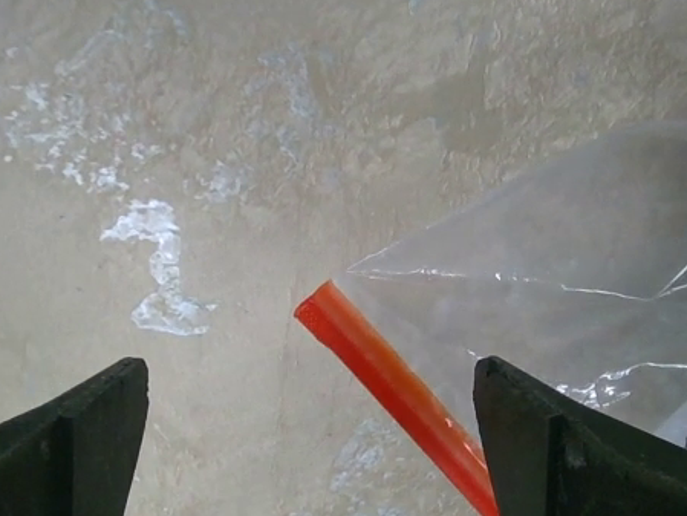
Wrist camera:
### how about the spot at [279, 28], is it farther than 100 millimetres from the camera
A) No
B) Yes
B)

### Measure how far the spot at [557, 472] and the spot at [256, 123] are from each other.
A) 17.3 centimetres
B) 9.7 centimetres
A)

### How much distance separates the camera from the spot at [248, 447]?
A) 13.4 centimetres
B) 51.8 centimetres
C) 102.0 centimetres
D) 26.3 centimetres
D)

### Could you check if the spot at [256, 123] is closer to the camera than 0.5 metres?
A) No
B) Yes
B)

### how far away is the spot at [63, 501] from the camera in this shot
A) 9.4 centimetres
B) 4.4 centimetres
A)

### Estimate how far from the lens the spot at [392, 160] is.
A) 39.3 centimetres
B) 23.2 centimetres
B)

